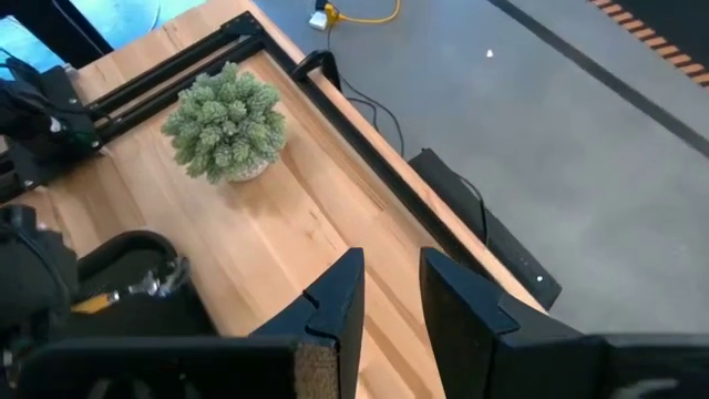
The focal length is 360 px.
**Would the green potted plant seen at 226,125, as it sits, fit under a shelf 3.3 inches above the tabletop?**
No

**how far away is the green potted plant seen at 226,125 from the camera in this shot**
It's roughly 16.8 inches from the lens.

